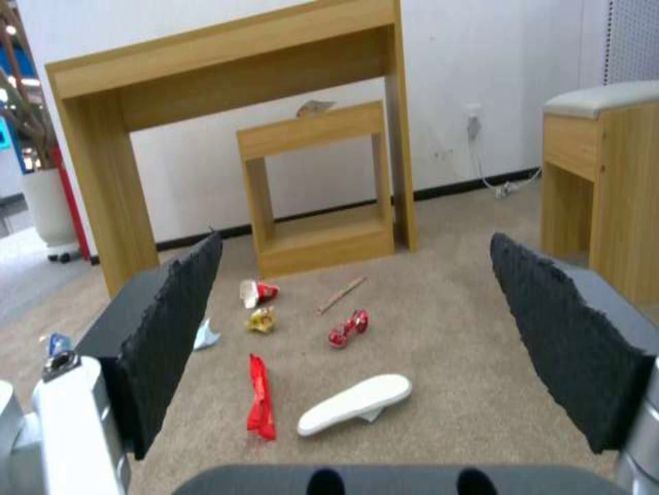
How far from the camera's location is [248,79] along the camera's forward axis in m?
1.580

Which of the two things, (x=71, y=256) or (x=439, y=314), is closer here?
(x=439, y=314)

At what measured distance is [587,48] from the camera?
133.5 cm

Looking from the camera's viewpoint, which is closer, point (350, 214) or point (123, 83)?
point (123, 83)

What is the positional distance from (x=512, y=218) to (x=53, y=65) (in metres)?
1.949

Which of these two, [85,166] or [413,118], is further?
[413,118]

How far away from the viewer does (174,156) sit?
195.8 cm

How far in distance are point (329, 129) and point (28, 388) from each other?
3.947ft

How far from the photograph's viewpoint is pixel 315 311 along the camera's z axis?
44.04 inches

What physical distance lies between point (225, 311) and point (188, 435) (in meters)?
0.506

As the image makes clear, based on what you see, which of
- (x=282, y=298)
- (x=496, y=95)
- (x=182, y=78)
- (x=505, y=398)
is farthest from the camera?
(x=496, y=95)

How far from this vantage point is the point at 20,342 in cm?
134.0

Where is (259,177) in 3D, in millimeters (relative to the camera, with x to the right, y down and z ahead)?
(-326, -244, 1550)

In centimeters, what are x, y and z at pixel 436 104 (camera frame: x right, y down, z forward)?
(61.5, -60.9, 188.5)

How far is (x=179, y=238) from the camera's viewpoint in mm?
2048

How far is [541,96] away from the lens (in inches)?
72.18

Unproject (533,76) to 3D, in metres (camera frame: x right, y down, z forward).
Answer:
(1.139, -0.708, 1.813)

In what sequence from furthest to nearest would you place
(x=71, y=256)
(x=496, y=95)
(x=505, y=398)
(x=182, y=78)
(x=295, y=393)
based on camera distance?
(x=71, y=256)
(x=496, y=95)
(x=182, y=78)
(x=295, y=393)
(x=505, y=398)

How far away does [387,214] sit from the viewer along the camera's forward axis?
53.63 inches

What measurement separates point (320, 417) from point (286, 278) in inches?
28.70

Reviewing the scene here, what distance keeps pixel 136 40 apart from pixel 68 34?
0.382 metres

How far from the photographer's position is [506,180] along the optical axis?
193.5 centimetres

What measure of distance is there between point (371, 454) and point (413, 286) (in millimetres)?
584
